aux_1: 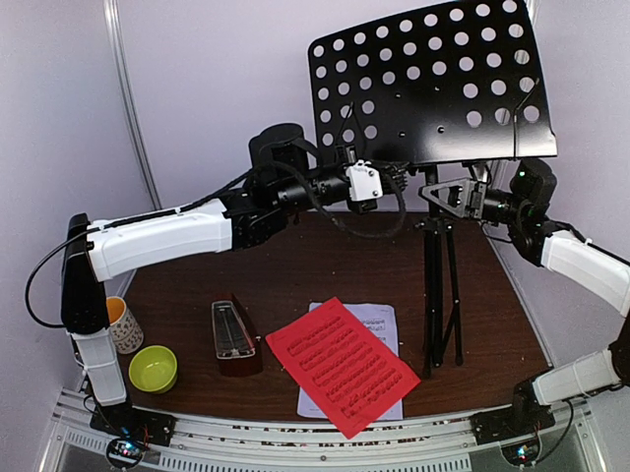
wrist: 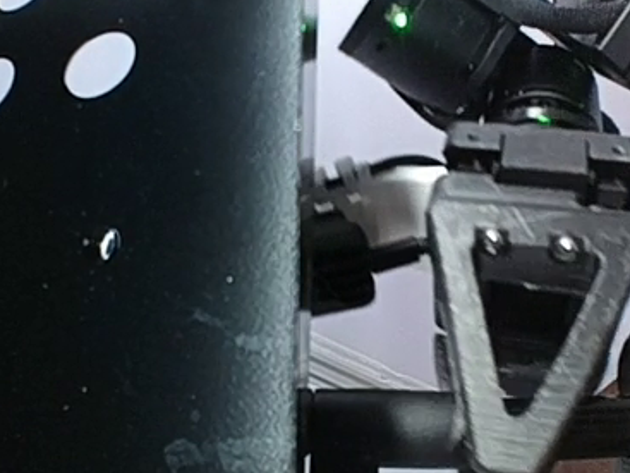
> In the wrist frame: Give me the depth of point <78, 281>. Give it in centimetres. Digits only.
11.9
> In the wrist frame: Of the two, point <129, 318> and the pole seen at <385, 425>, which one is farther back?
pole seen at <385, 425>
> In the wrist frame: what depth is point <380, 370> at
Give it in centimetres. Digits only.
79.7
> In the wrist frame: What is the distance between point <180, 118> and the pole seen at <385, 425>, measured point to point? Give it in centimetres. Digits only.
9.2
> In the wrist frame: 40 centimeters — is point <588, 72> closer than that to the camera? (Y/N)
Y.
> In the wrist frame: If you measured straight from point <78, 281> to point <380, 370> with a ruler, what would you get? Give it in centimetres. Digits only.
71.5
